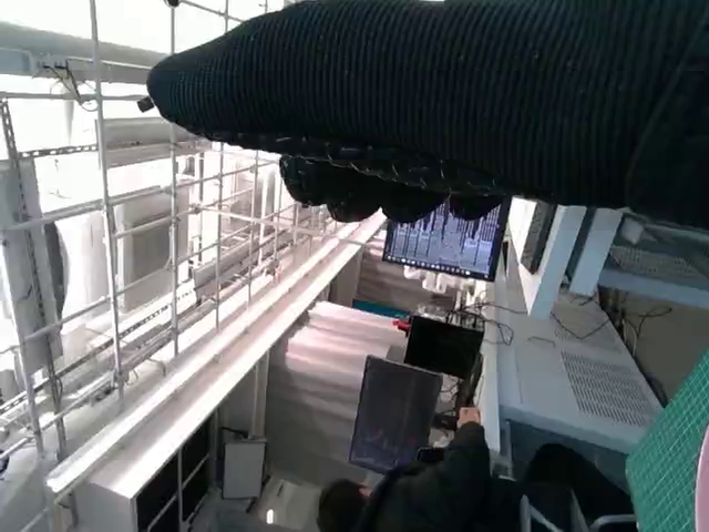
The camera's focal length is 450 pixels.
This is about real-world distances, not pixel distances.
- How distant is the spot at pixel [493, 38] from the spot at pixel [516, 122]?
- 12 mm
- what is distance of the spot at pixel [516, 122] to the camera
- 64 mm
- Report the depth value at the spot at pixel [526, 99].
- 63 mm
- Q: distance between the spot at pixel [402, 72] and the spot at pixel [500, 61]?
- 14 mm
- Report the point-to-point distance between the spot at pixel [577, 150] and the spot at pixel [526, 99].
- 10 mm
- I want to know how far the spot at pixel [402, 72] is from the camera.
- 68 mm
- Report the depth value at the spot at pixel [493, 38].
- 64 mm
